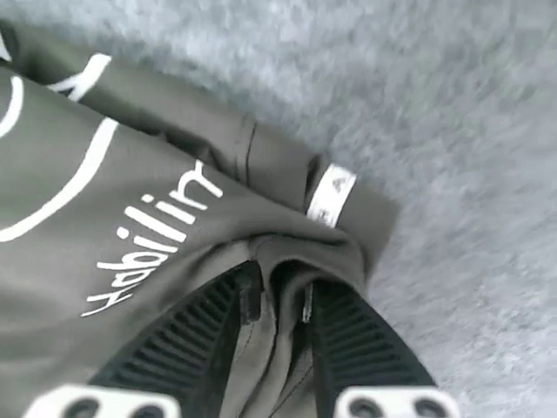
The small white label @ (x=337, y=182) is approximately 1.1 cm in width.
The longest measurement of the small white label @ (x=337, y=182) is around 2.1 cm.
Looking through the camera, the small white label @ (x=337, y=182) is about 13.5 cm away.
